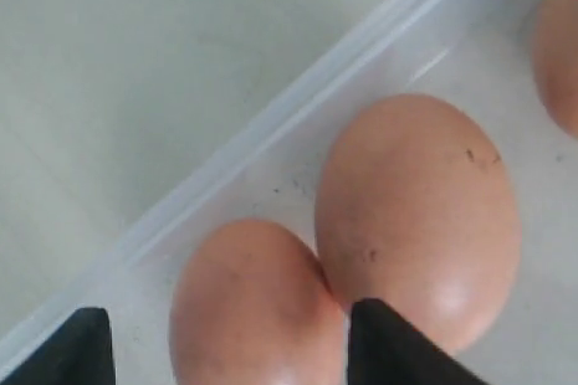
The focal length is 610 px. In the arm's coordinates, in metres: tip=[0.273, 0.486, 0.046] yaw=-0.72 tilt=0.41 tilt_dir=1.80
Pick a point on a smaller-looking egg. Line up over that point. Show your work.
Smaller-looking egg: pixel (255, 339)
Going straight down, the gripper lands at: (247, 329)
Gap right in the image: about 0.002 m
Gap up in the image: about -0.002 m
Image right, in the arm's axes = (cos(yaw), sin(yaw)) = (cos(-0.72), sin(-0.72)) = (0.752, -0.659)
Image up, in the arm's axes = (-sin(yaw), cos(yaw)) = (0.659, 0.752)
Move = gap right * image right + gap up * image up = 0.002 * (0.752, -0.659) + (-0.002) * (0.659, 0.752) = (0.000, -0.003) m
Goal = tip + move = (0.273, 0.486) + (0.000, -0.003) = (0.273, 0.483) m
Distance to move = sqrt(0.000^2 + (-0.003)^2) = 0.003 m
Already lined up (within 0.02 m)? 0.003 < 0.02, so yes
